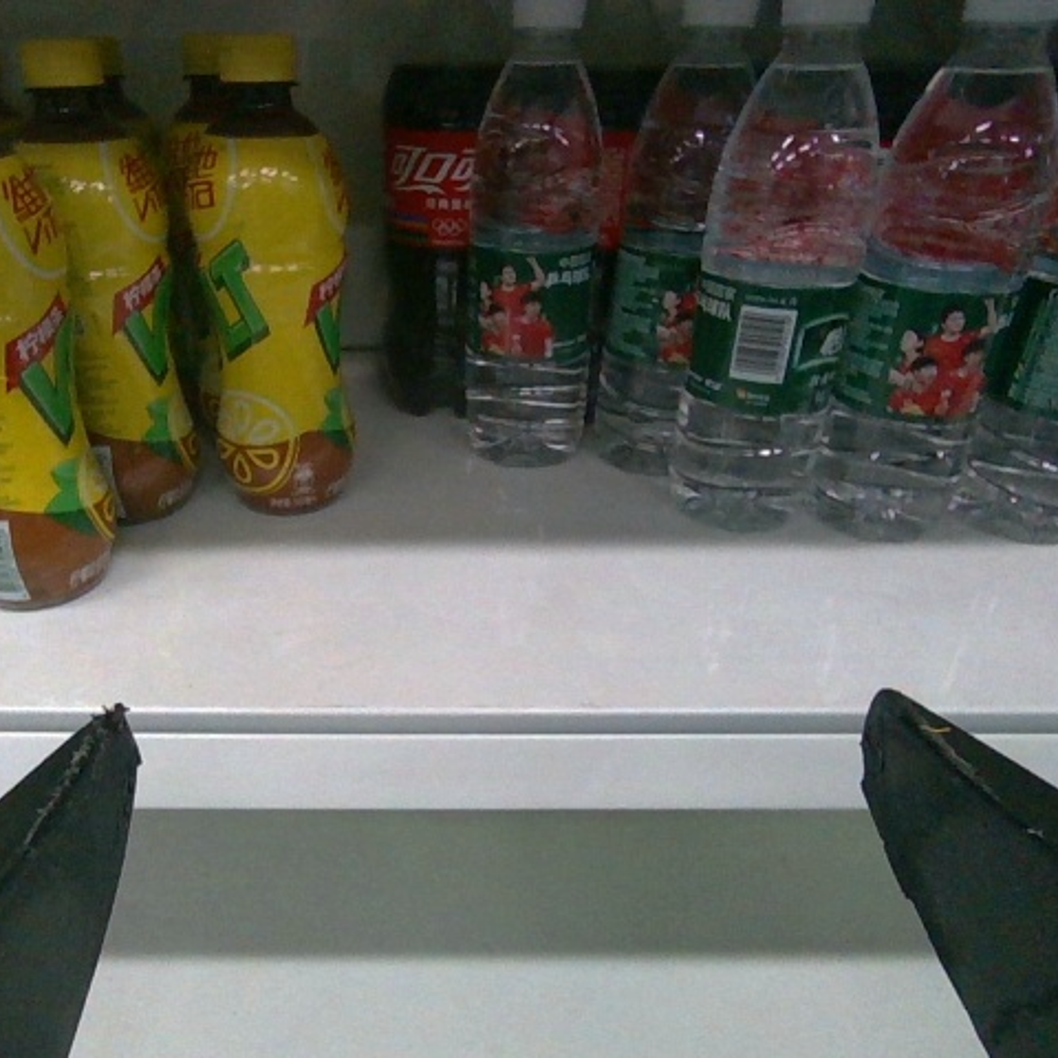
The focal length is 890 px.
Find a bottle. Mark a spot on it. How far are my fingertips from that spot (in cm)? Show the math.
Where the fingertips would meet: at (491, 748), depth ≈ 10.0 cm
Bottle: at (794, 186), depth ≈ 34.8 cm
Ahead = object depth − fingertip depth = 34.8 − 10.0 = 24.8 cm
Right of the fingertips ≈ 14.2 cm
Down from the fingertips ≈ -16.6 cm
Straight-line distance = √(ahead² + right² + down²) = √(24.8² + 14.2² + (-16.6)²) = 33.0 cm
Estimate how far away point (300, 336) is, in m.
0.386
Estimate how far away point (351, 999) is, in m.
0.491
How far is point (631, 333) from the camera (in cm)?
44.2
